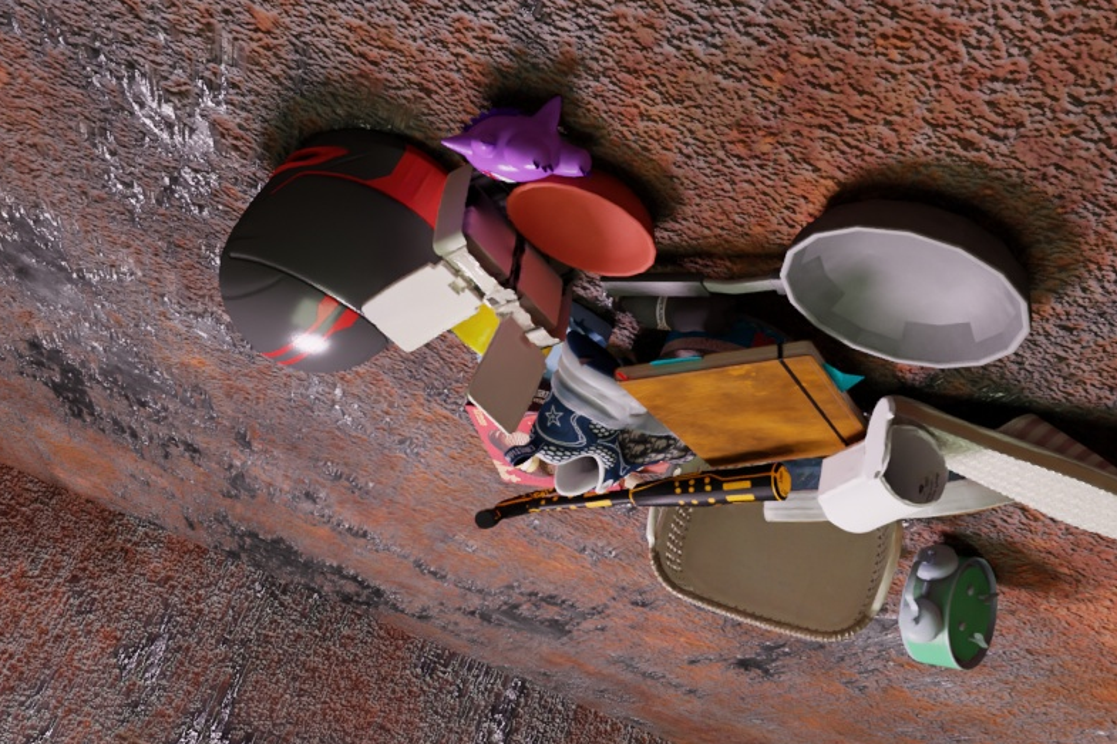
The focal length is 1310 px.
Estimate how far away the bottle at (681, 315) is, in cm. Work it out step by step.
Edges: (619, 307), (732, 309)
True size across the view ≈ 9.6 cm
Size in the image = √((732 - 619)² + (309 - 307)²) = 113 px
Distance from the camera = focal length · true size / size in the image = 1310 · 9.6 / 113 = 111.3 cm
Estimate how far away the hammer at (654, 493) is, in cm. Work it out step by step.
Edges: (475, 516), (791, 479)
True size across the view ≈ 30.8 cm
Size in the image = √((791 - 475)² + (516 - 479)²) = 318 px
Distance from the camera = focal length · true size / size in the image = 1310 · 30.8 / 318 = 126.9 cm
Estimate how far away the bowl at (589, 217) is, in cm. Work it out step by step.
Edges: (511, 221), (651, 221)
True size across the view ≈ 10.9 cm
Size in the image = 651 - 511 = 140 px
Distance from the camera = focal length · true size / size in the image = 1310 · 10.9 / 140 = 102.0 cm
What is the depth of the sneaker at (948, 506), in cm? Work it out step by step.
Edges: (767, 503), (1009, 501)
True size across the view ≈ 22.7 cm
Size in the image = √((1009 - 767)² + (503 - 501)²) = 242 px
Distance from the camera = focal length · true size / size in the image = 1310 · 22.7 / 242 = 122.9 cm
